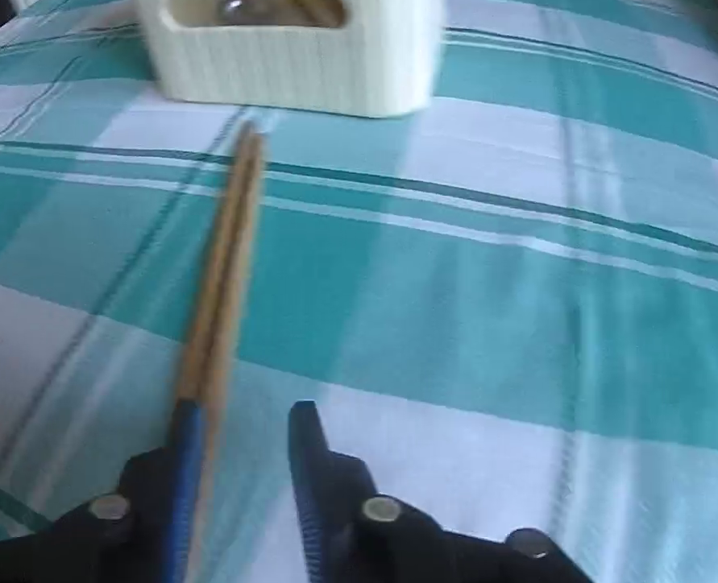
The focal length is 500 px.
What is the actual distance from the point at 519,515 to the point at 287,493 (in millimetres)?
69

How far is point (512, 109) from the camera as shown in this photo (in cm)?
24.7

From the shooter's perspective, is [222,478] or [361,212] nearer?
[222,478]

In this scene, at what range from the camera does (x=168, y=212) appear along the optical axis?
0.20 metres

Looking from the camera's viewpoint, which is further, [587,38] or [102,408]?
[587,38]

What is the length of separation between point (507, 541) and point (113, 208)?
209 millimetres

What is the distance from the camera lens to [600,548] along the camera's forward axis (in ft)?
0.40

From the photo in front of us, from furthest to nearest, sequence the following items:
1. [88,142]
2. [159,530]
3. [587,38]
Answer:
[587,38] → [88,142] → [159,530]

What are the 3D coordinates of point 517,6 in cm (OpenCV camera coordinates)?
(14.2, -22.5, 34.1)

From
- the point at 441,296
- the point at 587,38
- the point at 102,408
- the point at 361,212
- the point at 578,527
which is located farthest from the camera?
the point at 587,38

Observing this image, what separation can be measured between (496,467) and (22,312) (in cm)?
18.9

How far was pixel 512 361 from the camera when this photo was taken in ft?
0.52

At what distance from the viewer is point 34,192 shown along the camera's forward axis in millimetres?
220

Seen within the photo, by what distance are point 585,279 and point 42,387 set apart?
0.21 metres

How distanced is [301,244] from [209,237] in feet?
0.13

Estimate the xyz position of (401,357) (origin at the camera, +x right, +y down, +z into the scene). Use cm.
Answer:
(1.4, 2.1, 16.1)

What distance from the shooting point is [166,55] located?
0.23m

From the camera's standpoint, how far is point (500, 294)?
0.18m

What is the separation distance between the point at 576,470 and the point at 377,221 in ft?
0.39

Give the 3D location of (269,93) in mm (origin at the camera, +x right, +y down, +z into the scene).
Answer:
(-44, -104, 242)

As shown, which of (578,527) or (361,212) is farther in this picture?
(361,212)

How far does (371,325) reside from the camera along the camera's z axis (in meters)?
0.17

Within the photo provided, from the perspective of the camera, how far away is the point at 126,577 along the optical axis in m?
0.06
